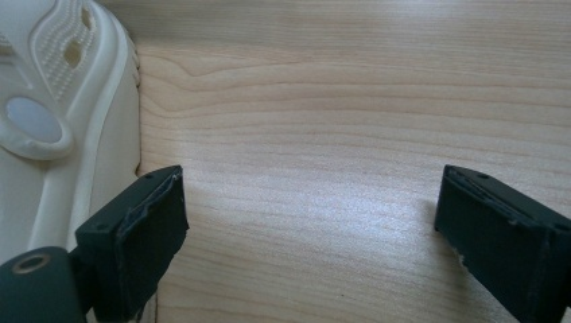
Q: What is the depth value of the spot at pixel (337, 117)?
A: 13.3 cm.
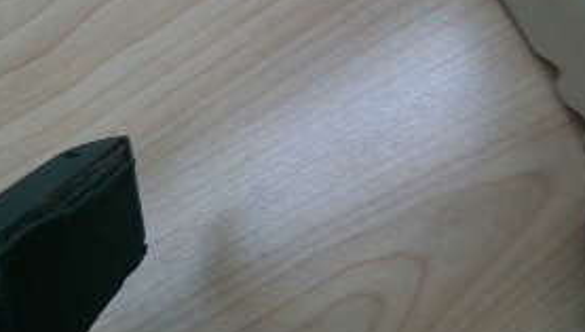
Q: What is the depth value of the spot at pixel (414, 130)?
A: 11.8 cm.
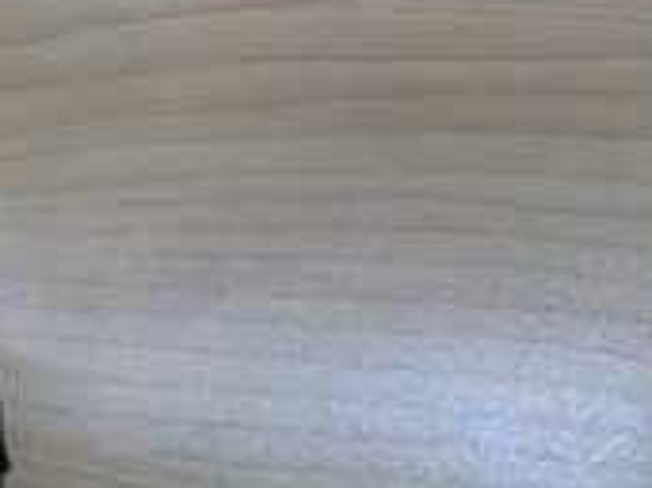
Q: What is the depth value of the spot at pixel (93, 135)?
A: 14.9 cm.
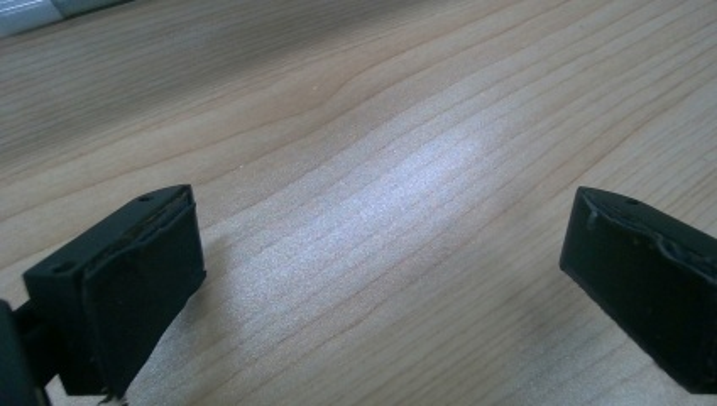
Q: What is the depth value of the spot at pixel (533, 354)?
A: 9.9 cm.
